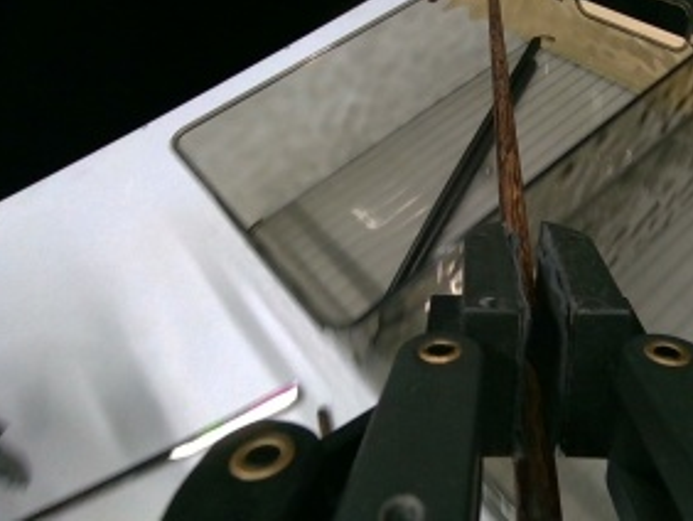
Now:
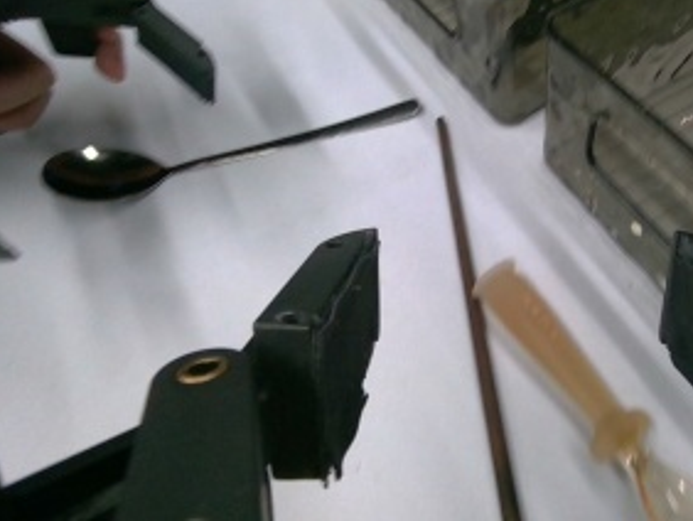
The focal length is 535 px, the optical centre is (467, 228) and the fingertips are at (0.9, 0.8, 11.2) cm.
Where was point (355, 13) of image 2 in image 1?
[224, 269]
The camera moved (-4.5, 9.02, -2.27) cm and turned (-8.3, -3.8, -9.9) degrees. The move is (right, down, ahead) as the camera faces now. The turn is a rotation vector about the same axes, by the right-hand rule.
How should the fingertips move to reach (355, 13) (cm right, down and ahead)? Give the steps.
Same point in image 1: (224, 269)
Lens distortion: small
With the camera's turn undone = (224, 269) rotated by (8.3, 3.8, 9.9) degrees = (268, 153)
Shift in y = 153 - 13 = 140 px
Pixels from centre = 153 - 228 = -75 px
Depth = (focal length * move down - pixels from centre * move ahead) / shift = (535 * 9.02 - (-75) * (-2.27)) / 140 = (4825.7 - 170.25) / 140 = 4655.45 / 140 = 33.3 cm
Right of the camera = (x - centre x) * depth / focal length = (355 - 467) * 33.3 / 535 = -7.0 cm
Down from the camera = (y - centre y) * depth / focal length = (13 - 228) * 33.3 / 535 = -13.4 cm
Offset = (right, down, depth) - fingertips = (-7.0, -13.4, 33.3) - (0.9, 0.8, 11.2) = (-7.9, -14.2, 22.1) cm
Between the fingers? no
